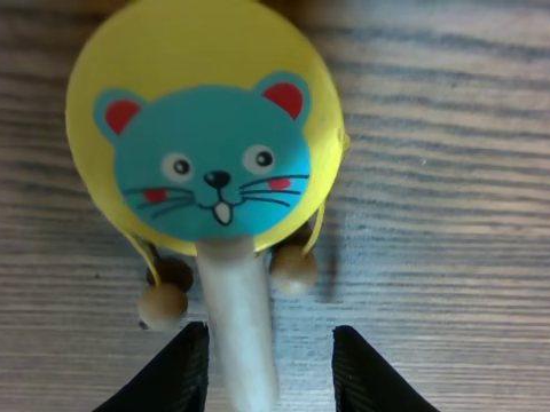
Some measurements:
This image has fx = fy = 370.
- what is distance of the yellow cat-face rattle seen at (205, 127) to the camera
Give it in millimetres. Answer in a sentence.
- The yellow cat-face rattle seen at (205, 127) lies at roughly 63 mm from the camera.
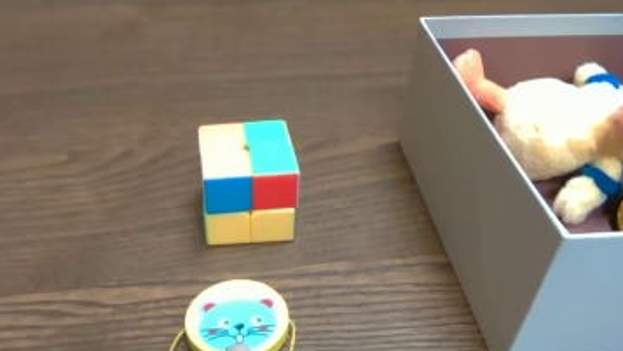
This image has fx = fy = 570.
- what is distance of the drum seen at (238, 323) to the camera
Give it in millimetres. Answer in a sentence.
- The drum seen at (238, 323) lies at roughly 265 mm from the camera.
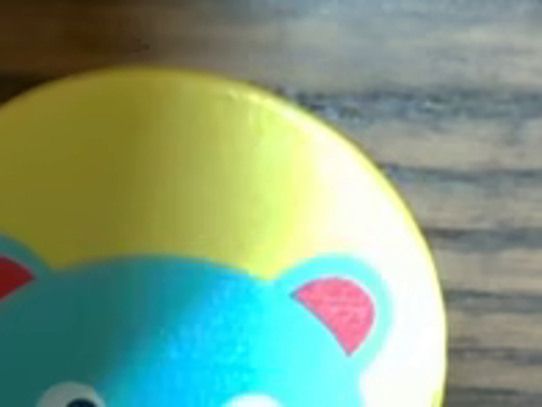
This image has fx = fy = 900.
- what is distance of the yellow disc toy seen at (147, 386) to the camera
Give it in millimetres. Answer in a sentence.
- The yellow disc toy seen at (147, 386) lies at roughly 73 mm from the camera.
